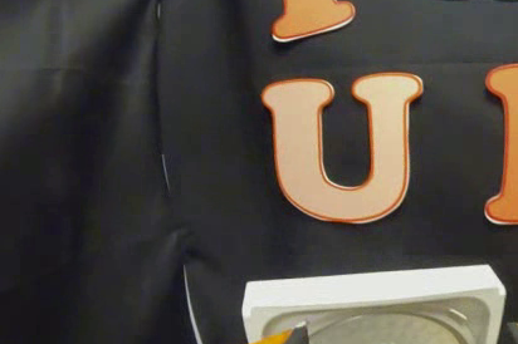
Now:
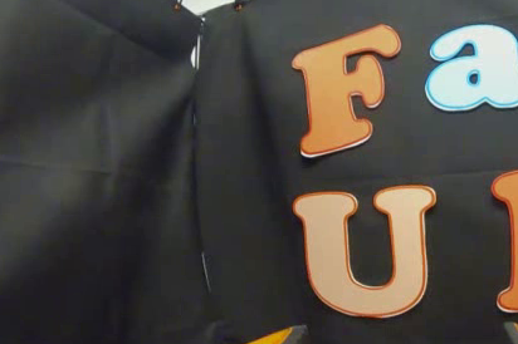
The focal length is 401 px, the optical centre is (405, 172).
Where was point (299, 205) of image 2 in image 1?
[269, 94]
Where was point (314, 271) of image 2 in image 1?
[283, 169]
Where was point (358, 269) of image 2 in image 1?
[332, 166]
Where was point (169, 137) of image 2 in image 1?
[130, 30]
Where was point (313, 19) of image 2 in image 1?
out of view
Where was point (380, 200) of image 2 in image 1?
[359, 88]
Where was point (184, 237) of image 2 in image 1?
[143, 139]
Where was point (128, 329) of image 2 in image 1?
[82, 245]
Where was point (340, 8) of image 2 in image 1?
out of view
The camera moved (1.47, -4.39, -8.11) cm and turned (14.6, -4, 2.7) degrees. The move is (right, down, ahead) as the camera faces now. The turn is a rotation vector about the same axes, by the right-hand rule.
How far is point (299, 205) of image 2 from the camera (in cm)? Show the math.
Match in image 1: (269, 94)
Lens distortion: too large to triangulate
Depth by eye ≈ 92.1 cm
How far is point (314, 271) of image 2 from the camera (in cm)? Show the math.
Match in image 1: (283, 169)
Lens distortion: too large to triangulate
Depth by eye ≈ 87.2 cm
